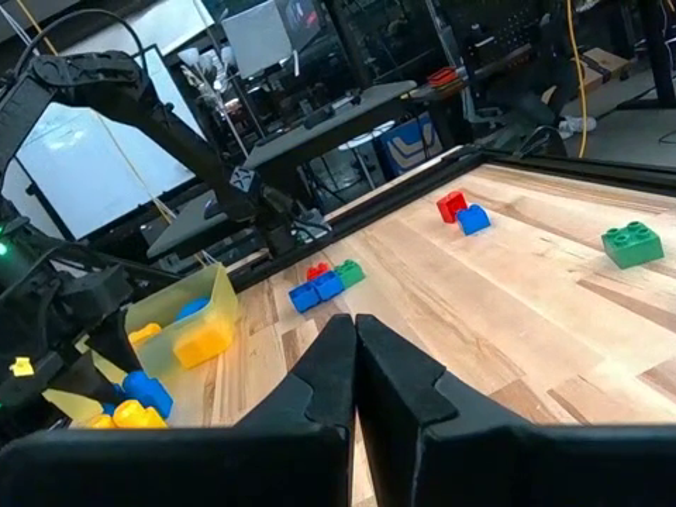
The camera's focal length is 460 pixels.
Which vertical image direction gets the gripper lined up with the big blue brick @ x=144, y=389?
down

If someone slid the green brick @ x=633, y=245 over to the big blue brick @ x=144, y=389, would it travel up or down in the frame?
down

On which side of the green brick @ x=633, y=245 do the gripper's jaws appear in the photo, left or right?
left

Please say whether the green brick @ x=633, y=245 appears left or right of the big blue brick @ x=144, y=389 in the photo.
right

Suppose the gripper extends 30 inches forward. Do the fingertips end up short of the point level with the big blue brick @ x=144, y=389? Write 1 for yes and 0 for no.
0

